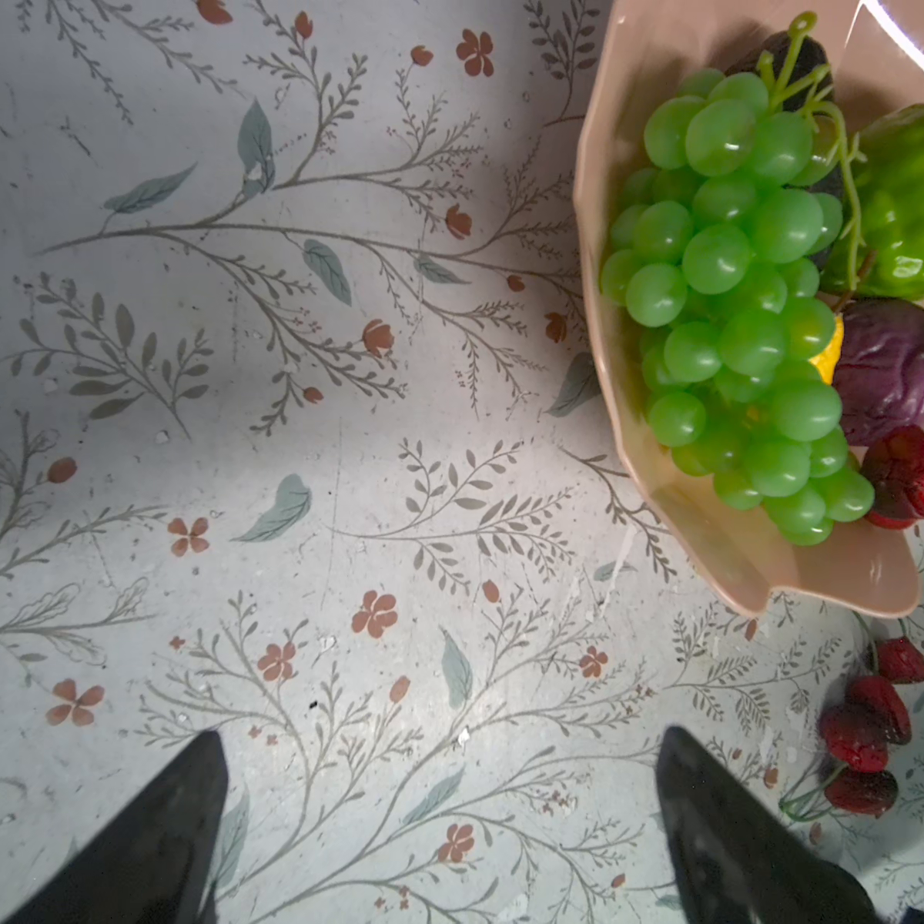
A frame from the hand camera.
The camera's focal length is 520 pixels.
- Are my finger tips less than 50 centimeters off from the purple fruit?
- yes
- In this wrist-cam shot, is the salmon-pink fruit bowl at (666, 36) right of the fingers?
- yes
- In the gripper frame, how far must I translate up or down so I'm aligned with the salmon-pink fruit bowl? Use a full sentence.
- In the tool frame, the up-or-down offset from the tool line to the salmon-pink fruit bowl is 13.2 centimeters up.
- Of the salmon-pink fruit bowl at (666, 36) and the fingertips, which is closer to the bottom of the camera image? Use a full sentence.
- The fingertips are nearer the bottom of the camera image than the salmon-pink fruit bowl at (666, 36).
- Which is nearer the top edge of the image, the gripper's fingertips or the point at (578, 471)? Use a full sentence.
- The point at (578, 471) is closer to the top edge than the gripper's fingertips.
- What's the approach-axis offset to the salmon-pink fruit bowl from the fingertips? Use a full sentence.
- For the fingertips to be even with the salmon-pink fruit bowl, the arm must advance 16.5 centimeters.
